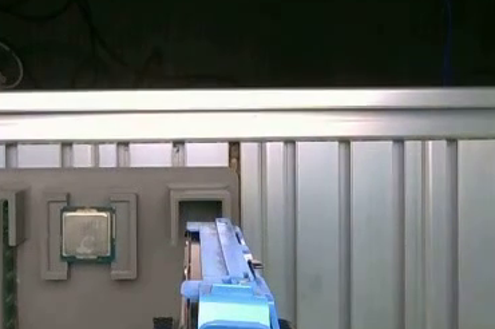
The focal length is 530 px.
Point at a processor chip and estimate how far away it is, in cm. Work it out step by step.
Position in the image: (86, 228)
Opposite edges: (87, 207), (87, 260)
Span in the image = 260 - 207 = 53 px
Real span ≈ 3.5 cm
Depth = focal length · real span / span in the image = 530 · 3.5 / 53 = 35.0 cm
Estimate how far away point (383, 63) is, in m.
1.231
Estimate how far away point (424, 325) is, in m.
0.382
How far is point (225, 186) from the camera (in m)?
0.370
